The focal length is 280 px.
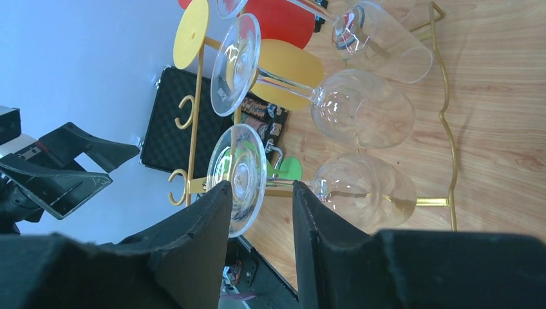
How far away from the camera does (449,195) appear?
14.72 inches

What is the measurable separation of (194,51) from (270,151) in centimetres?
41.1

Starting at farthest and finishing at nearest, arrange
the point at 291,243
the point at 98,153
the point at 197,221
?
the point at 291,243 > the point at 98,153 > the point at 197,221

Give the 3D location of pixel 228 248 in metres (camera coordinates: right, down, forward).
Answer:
(-0.107, 0.248, 0.717)

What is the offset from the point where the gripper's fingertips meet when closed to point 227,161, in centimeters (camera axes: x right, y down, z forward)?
(-2.2, -1.3, 3.2)

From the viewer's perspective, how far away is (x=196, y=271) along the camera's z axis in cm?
8.3

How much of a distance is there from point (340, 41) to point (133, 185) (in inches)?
30.52

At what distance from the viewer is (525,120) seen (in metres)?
0.327

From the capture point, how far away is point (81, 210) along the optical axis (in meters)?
0.776

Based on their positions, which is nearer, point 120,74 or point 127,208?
point 120,74

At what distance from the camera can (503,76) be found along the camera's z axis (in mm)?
350

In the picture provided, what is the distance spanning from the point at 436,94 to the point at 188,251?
0.444 metres

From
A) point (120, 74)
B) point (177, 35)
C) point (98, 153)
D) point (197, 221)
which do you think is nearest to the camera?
point (197, 221)

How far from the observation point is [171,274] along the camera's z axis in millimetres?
64

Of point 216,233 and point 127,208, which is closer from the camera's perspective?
point 216,233

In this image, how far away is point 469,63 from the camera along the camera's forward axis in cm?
38.2

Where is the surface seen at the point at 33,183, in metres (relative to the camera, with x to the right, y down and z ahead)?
(-0.297, 0.038, 0.342)

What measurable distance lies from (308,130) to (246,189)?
459 millimetres

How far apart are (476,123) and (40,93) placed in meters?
0.873

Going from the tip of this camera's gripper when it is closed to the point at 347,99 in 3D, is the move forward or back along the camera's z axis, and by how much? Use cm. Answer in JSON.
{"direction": "forward", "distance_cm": 8.0}

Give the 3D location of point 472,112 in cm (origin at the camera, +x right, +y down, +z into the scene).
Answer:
(27.4, -5.4, 37.0)

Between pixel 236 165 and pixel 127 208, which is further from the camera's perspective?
pixel 127 208

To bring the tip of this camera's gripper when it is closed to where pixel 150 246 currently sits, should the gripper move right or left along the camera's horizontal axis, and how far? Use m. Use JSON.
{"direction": "left", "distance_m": 0.022}

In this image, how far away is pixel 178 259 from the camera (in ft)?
0.223

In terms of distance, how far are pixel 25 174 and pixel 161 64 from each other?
0.525m

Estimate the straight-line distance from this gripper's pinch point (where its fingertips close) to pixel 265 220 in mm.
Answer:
542

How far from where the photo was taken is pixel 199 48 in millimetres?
261
